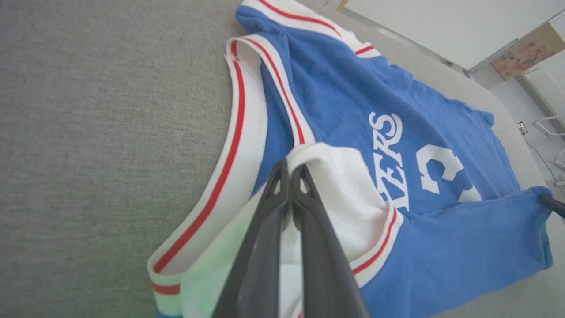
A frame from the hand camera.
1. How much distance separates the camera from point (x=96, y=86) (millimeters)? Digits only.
121
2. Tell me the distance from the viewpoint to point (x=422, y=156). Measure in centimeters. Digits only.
22.0
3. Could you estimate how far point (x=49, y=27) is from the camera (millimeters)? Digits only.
122
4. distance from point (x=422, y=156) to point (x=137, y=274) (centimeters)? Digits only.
25.1
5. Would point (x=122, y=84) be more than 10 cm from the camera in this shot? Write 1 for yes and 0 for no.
1
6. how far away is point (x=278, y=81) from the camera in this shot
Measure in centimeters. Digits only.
16.0
